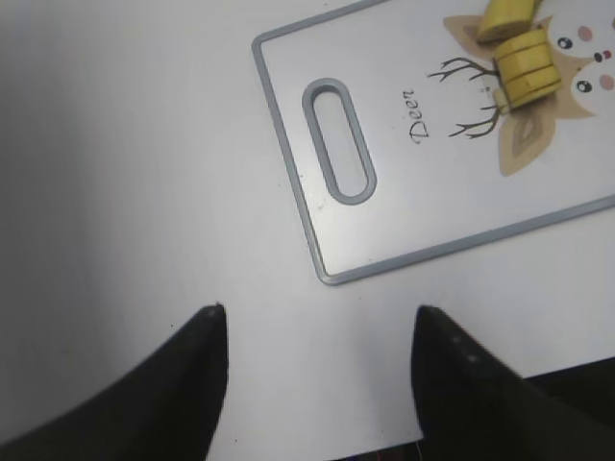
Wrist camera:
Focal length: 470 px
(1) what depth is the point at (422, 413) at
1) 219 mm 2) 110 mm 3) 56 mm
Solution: 2
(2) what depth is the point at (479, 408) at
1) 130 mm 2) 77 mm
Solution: 2
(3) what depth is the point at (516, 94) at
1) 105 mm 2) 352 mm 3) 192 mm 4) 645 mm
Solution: 2
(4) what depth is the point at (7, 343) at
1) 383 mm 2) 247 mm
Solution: 1
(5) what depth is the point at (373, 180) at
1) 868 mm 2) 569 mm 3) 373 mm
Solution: 3
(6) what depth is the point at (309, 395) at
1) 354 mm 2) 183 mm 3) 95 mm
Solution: 1
